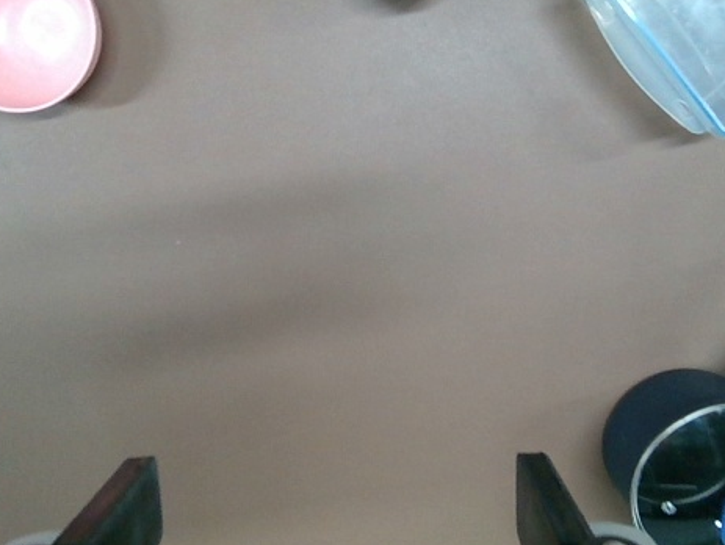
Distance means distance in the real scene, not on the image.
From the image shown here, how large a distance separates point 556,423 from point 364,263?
0.842ft

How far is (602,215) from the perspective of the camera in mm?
560

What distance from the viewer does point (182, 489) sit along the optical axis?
640 millimetres

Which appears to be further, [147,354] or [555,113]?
[147,354]

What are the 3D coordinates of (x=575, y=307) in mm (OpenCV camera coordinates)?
(207, 34, 584)

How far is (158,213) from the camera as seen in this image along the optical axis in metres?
0.568

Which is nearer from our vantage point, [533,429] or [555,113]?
[555,113]

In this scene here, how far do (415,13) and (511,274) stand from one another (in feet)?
0.837

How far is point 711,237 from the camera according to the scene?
0.563 m

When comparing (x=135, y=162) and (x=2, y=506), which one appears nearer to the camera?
(x=135, y=162)

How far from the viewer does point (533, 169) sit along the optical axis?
55.1cm

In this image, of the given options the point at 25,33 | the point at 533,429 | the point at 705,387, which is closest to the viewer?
the point at 25,33

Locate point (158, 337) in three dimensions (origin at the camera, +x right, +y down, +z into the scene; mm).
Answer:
(-198, 63, 599)

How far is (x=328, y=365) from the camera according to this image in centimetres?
60.2

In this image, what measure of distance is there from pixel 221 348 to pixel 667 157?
460mm

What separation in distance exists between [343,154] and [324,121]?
34 millimetres

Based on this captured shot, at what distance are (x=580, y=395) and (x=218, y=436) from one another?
1.202ft

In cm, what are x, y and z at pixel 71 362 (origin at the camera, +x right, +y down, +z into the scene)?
(-28.7, 8.8, 60.8)

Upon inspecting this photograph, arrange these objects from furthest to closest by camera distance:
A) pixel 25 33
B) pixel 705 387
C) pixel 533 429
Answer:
1. pixel 533 429
2. pixel 705 387
3. pixel 25 33

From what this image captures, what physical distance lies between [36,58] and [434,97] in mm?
350

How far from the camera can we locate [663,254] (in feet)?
1.864

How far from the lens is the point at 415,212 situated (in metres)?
0.563

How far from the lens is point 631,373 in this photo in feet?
1.970
